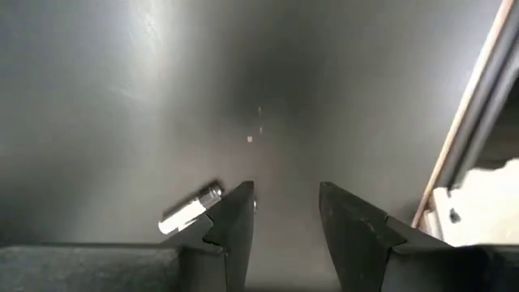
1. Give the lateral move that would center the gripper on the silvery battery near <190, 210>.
Left: 2.2 inches.
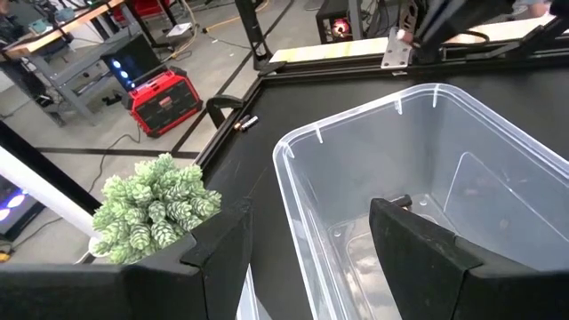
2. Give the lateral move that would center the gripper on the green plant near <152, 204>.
Left: 6.5 inches.
